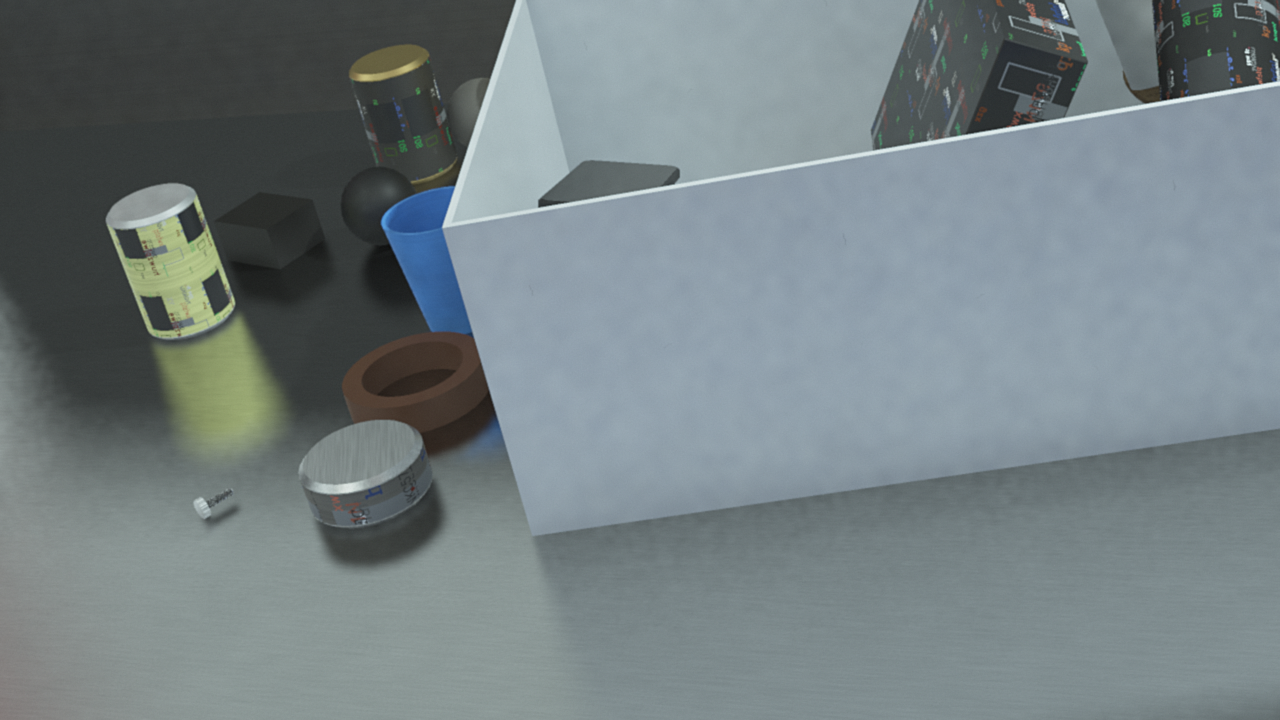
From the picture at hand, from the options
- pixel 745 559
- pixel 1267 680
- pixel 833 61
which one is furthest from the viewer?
pixel 833 61

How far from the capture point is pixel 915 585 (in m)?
1.086

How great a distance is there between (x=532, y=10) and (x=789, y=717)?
651 millimetres

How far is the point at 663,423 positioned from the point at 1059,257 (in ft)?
0.836

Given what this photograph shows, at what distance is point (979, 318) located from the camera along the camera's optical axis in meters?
1.116

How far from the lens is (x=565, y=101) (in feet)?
4.882

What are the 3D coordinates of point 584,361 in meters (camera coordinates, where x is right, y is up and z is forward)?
(-0.033, -0.001, 1.146)

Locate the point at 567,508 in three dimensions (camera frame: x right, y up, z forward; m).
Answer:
(-0.045, -0.093, 1.200)

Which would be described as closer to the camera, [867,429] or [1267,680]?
[1267,680]

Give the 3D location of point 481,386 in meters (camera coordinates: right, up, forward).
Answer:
(-0.114, -0.019, 1.376)

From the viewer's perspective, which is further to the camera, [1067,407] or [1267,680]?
[1067,407]

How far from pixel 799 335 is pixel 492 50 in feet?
3.396

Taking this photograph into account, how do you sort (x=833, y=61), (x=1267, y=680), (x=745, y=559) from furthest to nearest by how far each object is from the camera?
(x=833, y=61)
(x=745, y=559)
(x=1267, y=680)

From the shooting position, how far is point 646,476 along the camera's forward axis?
3.886ft

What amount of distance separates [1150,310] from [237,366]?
730mm

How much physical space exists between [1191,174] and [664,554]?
37.8 centimetres

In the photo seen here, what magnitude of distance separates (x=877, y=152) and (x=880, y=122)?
33.4 cm

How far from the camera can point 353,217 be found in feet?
5.288

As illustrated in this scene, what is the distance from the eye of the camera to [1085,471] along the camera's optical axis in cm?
114.6

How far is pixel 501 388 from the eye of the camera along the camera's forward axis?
1.158m

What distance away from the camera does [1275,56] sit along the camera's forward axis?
1.146 m

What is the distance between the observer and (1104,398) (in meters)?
1.138

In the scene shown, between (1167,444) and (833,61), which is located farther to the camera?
(833,61)
